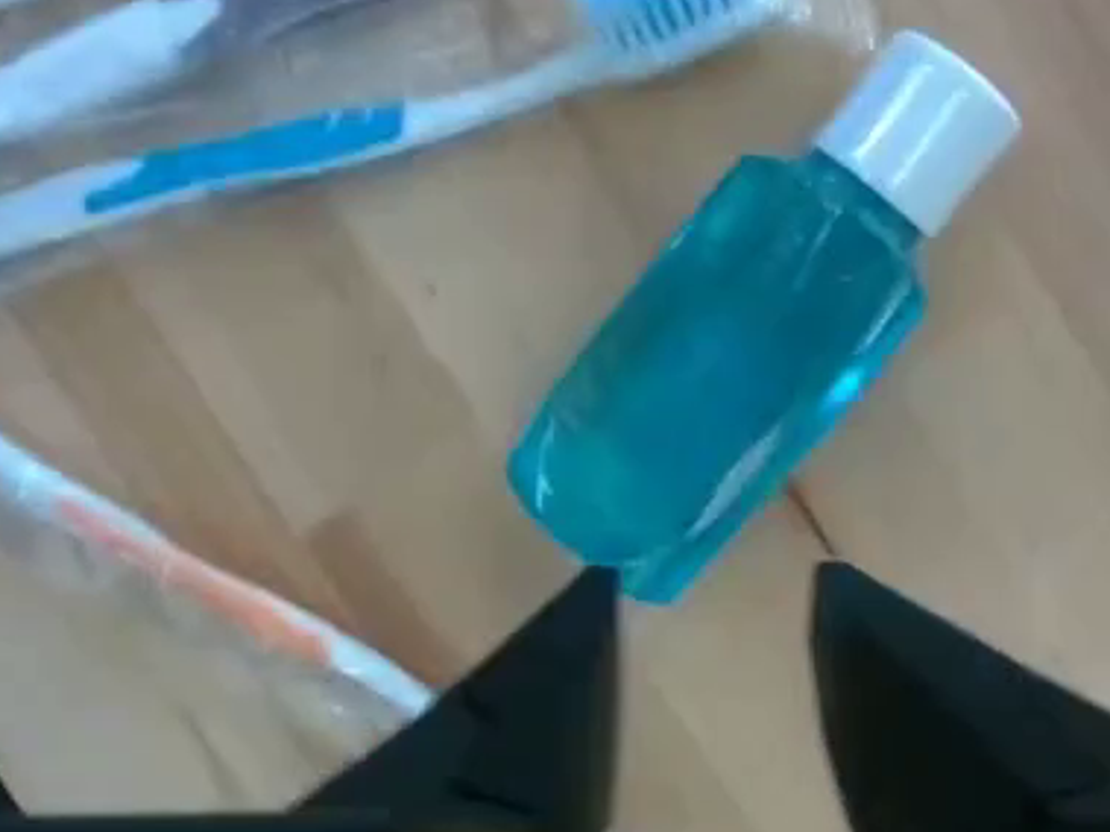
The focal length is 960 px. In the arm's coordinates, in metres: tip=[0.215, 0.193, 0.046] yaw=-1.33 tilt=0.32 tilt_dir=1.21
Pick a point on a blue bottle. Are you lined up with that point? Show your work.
Blue bottle: pixel (733, 373)
Going straight down, the gripper lands at: (793, 501)
Gap right in the picture: about -0.006 m
Gap up in the picture: about 0.024 m
Picture right, in the arm's axes = (cos(yaw), sin(yaw)) = (cos(-1.33), sin(-1.33)) = (0.238, -0.971)
Picture up, in the arm's axes = (-sin(yaw), cos(yaw)) = (0.971, 0.238)
Move = gap right * picture right + gap up * picture up = -0.006 * (0.238, -0.971) + 0.024 * (0.971, 0.238) = (0.022, 0.012) m
Target = tip + move = (0.215, 0.193) + (0.022, 0.012) = (0.237, 0.205) m
Length of the move = sqrt(0.022^2 + 0.012^2) = 0.025 m
Lined up (within 0.02 m)? 0.025 >= 0.02, so no
